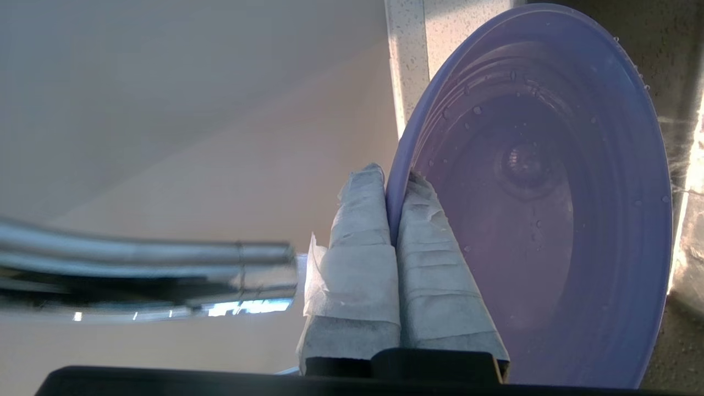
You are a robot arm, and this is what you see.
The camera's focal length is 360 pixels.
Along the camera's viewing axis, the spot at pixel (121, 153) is 42.4 centimetres out.
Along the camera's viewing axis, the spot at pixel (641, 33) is 33.6 centimetres out.
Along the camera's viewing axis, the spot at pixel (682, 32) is 33.3 centimetres out.
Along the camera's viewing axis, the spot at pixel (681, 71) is 34.9 centimetres out.
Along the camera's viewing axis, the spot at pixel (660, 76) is 35.8 centimetres out.
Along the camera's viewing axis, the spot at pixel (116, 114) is 41.3 centimetres out.
